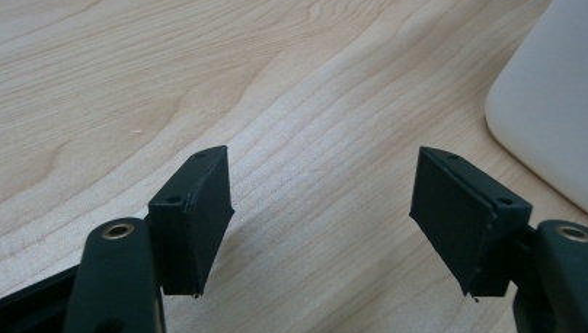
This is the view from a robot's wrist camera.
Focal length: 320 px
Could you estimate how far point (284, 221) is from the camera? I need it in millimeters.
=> The camera is 116 mm from point (284, 221).
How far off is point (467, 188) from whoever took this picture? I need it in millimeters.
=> 77 mm or so.
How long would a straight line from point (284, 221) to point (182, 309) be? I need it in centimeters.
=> Straight line: 4.3 cm.
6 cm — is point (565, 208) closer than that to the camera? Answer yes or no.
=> No
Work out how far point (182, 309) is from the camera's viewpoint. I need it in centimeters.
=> Roughly 9.8 cm.
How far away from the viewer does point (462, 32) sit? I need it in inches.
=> Estimated at 7.6 in.
